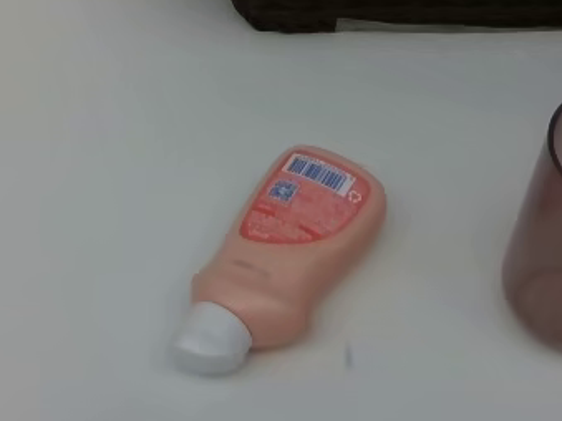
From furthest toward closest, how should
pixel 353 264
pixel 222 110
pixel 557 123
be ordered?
1. pixel 222 110
2. pixel 353 264
3. pixel 557 123

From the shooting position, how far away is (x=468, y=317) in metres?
0.44

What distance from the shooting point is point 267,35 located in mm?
543

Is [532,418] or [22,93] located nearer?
[532,418]

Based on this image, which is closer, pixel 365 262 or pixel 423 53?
pixel 365 262

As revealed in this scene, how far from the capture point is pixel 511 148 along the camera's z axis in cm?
49.9

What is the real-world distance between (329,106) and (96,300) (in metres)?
0.16

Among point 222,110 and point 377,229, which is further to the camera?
point 222,110

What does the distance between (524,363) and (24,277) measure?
218 millimetres

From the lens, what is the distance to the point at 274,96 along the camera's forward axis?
0.52 meters

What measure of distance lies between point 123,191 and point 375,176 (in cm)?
12.1

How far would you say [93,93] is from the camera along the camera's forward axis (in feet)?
1.67

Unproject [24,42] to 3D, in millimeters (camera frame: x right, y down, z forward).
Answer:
(-135, -88, 532)

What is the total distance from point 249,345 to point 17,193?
142 millimetres

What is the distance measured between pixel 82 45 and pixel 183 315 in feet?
0.58

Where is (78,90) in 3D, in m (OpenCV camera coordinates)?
(-0.102, -0.061, 0.511)

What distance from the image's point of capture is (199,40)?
53.8 cm

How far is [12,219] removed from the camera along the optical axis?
45.8cm

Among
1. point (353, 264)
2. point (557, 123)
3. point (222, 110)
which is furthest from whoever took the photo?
point (222, 110)

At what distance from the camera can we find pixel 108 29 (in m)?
0.54

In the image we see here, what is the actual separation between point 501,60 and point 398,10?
6.1 centimetres

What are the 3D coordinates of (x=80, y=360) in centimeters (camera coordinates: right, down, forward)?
(-8.3, 6.2, 41.3)

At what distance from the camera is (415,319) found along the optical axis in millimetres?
434
